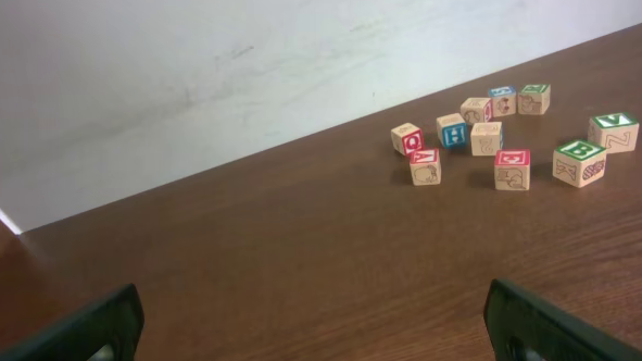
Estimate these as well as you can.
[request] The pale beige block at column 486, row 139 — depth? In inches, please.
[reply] About 16.0 inches from the camera.
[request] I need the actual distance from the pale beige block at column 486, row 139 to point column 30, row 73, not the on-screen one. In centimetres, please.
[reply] They're about 64.9 centimetres apart.
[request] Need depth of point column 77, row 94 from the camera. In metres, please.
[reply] About 0.541 metres from the camera.
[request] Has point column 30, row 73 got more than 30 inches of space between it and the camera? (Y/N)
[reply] N.
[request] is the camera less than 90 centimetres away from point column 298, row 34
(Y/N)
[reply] Y.
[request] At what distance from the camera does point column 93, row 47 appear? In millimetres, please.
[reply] About 513 millimetres.
